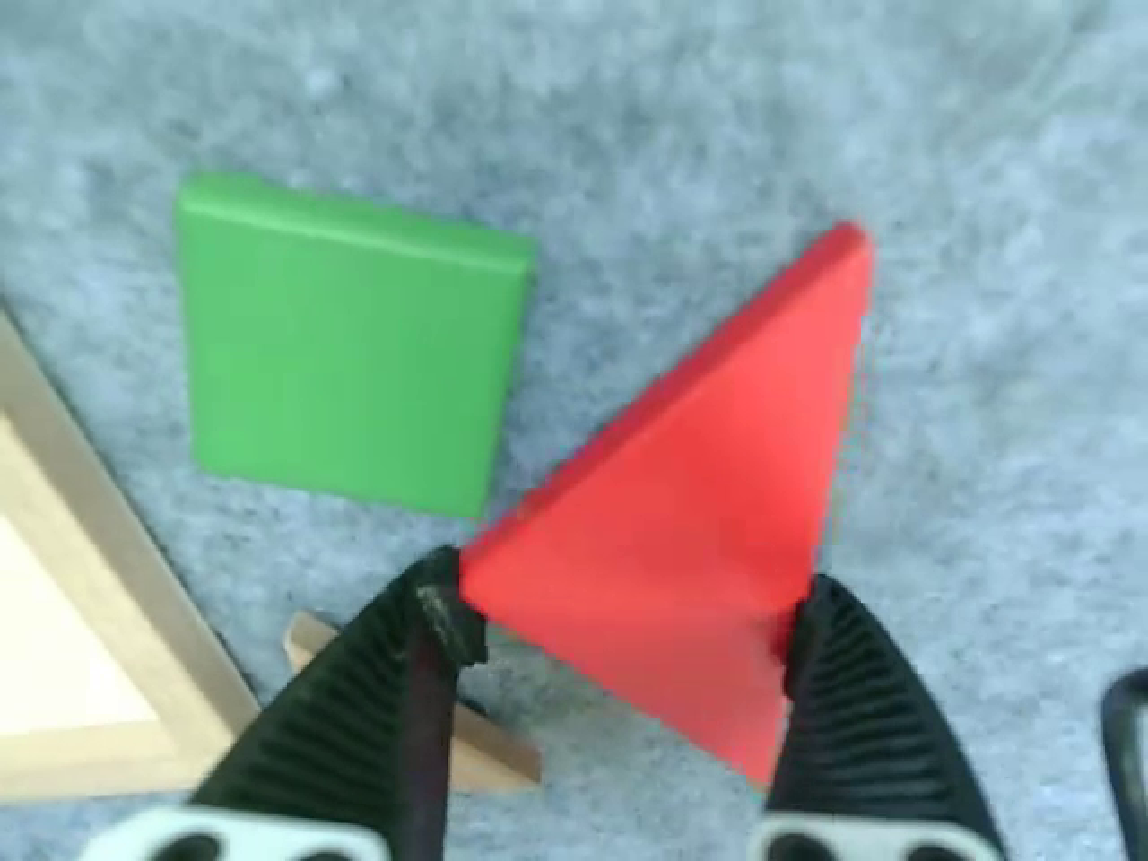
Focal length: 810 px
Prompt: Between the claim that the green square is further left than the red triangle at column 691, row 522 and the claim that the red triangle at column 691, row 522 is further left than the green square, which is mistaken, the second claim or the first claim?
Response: The second claim.

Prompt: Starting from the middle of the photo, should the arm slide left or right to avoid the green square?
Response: Right.

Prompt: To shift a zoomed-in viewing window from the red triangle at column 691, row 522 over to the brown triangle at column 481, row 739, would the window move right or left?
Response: Left.

